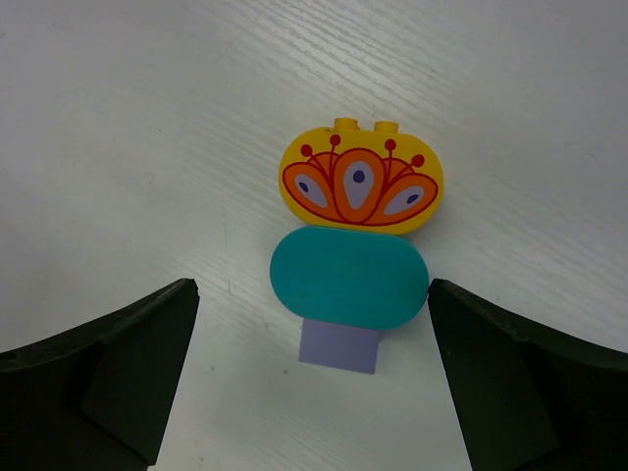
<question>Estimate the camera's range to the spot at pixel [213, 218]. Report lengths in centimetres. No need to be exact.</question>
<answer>19</answer>
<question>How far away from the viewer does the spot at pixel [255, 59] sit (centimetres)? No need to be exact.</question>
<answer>18</answer>
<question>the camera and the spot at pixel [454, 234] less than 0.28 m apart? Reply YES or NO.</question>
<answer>YES</answer>
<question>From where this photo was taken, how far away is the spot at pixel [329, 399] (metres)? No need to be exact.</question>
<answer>0.19</answer>
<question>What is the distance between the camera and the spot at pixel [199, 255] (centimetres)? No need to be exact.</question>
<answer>20</answer>
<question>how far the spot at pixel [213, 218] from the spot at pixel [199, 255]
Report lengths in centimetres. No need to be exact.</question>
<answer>2</answer>
